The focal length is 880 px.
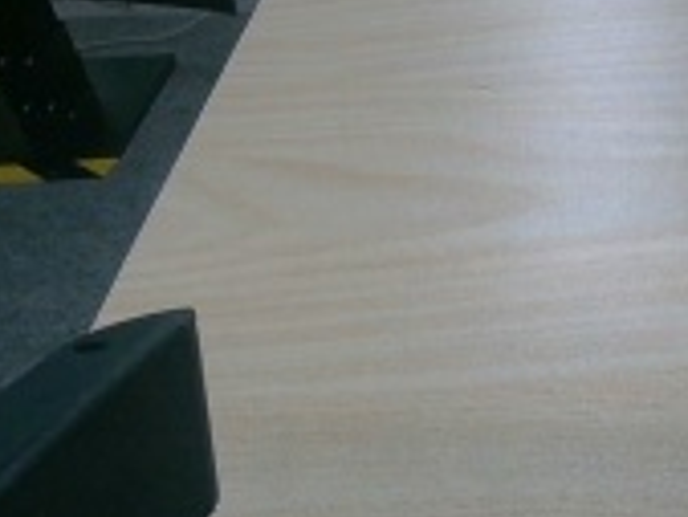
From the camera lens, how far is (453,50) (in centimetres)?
29.4

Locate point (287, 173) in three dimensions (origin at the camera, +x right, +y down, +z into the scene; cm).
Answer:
(-1.4, -2.4, 25.3)

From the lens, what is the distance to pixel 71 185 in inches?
53.55

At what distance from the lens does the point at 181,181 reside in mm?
258

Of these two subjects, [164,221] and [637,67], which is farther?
[637,67]

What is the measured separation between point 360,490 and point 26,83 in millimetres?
1394

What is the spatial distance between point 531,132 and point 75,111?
4.309 ft

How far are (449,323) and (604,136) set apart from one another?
84 mm

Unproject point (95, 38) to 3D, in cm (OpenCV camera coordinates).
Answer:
(-43.0, -39.5, 172.3)

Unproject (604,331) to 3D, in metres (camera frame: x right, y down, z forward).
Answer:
(0.057, 0.016, 0.186)

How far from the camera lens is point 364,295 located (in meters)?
0.209

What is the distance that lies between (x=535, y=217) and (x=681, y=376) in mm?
63

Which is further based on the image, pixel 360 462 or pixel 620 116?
pixel 620 116

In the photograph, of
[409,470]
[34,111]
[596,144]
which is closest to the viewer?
[409,470]

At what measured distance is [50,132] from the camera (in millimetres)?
1442

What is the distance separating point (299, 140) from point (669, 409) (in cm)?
14.0

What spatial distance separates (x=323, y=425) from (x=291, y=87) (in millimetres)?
140

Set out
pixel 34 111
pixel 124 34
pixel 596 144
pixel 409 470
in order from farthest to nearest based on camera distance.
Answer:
pixel 124 34, pixel 34 111, pixel 596 144, pixel 409 470

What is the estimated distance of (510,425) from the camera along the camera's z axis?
17.2 cm

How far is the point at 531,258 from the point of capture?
0.208 meters

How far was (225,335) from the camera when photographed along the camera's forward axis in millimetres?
207

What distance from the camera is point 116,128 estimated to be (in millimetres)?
1445

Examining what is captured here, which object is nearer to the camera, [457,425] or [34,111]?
[457,425]
